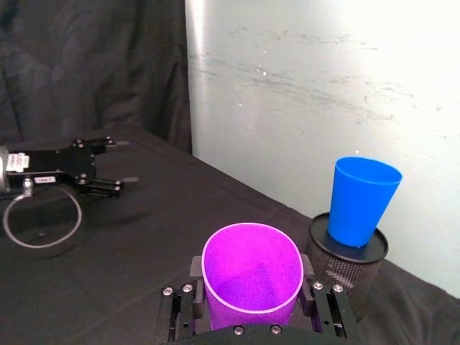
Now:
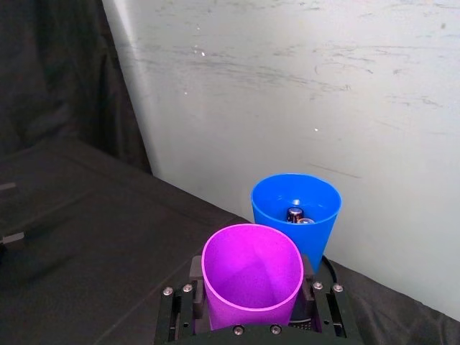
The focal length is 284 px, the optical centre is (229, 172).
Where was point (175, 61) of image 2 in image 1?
[237, 76]
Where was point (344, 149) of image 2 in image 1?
hidden
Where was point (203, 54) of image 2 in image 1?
[264, 73]
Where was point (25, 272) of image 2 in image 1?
[114, 216]
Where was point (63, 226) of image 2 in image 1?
[140, 190]
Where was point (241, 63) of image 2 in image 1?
[298, 85]
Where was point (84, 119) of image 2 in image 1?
[148, 113]
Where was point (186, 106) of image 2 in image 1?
[238, 116]
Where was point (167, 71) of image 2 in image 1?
[226, 84]
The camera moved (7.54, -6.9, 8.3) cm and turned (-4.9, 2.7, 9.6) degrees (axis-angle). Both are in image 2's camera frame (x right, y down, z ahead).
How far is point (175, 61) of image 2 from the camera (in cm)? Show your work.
In image 1: (237, 76)
Lens distortion: small
Corrected for the turn = (237, 76) rotated by (4.9, -2.7, -9.6) degrees = (205, 49)
Disparity in x = 205 - 175 = 30 px
Pixels from centre = 205 - 229 = -24 px
Depth = (focal length × move right - pixels from centre × move ahead) / disparity = (284 × 7.54 - (-24) × 8.3) / 30 = (2141.36 - (-199.2)) / 30 = 2340.56 / 30 = 78.0 cm
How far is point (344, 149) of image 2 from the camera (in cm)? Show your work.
In image 1: hidden, so can't triangulate
Estimated depth ≈ 60.3 cm
